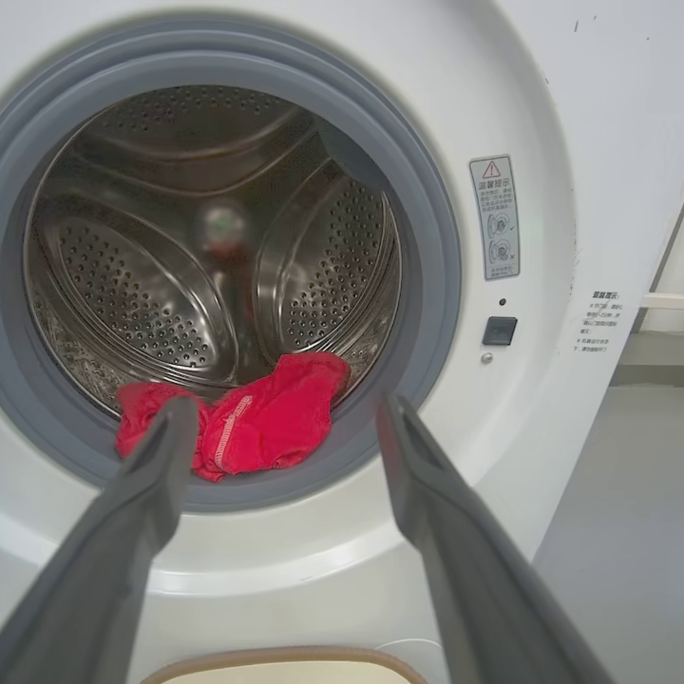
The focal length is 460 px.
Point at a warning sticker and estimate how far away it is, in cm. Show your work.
Location: (494, 217)
Edge pixels: (489, 157), (506, 278)
Span in pixels = sqrt((506 - 489)^2 + (278 - 157)^2) = 122 px
Actual span ≈ 8.0 cm
Distance from the camera = focal length * actual span / span in pixels = 460 * 8.0 / 122 = 30.2 cm
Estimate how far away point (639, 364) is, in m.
1.320
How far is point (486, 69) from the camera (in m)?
0.255
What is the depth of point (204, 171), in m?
0.590
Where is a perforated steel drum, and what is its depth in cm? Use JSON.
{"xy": [133, 286], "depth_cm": 65.9}
